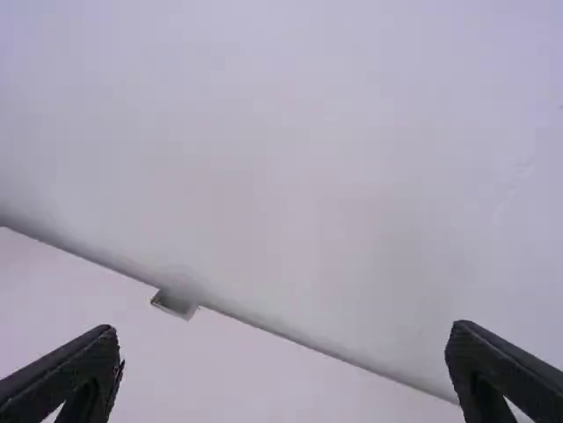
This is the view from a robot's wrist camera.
### How much distance separates the camera from the spot at column 15, row 393 (cm)?
6.1 centimeters

### How much distance separates the camera from the spot at column 342, row 71 (cm)?
31.8 centimeters

### How much distance separates the camera from the spot at column 232, row 272 (cm)?
49.1 centimeters

### How much distance separates the camera from the spot at column 209, row 25 (cm)?
33.3 centimeters

